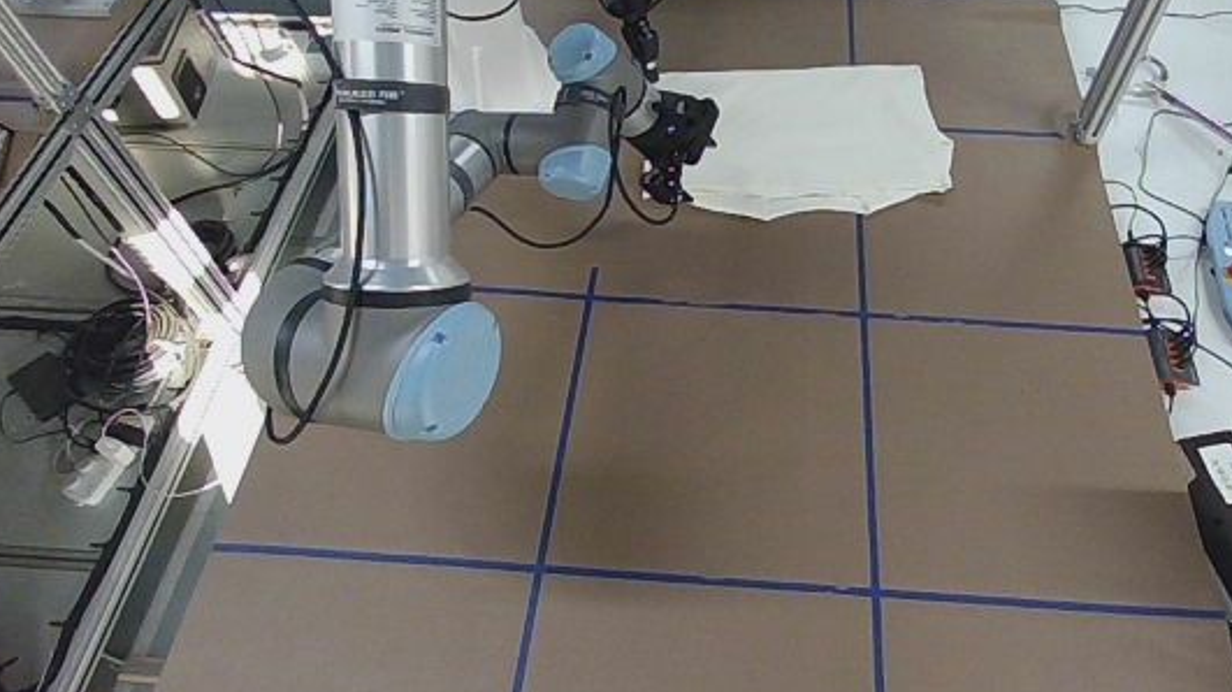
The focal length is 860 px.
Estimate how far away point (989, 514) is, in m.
1.06
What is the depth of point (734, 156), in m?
1.41
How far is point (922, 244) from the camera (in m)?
1.31
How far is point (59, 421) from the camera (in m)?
1.91
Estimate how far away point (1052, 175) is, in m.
1.40
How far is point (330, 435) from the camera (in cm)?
111.8
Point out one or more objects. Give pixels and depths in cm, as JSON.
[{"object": "orange black connector strip", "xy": [1172, 342], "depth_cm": 127.4}, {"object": "reacher grabber stick", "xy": [1144, 87], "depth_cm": 166.1}]
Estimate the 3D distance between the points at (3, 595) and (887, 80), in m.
1.97
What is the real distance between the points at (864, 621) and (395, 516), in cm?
57.8
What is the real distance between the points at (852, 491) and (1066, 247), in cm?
54.3
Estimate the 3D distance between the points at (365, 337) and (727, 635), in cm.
54.6
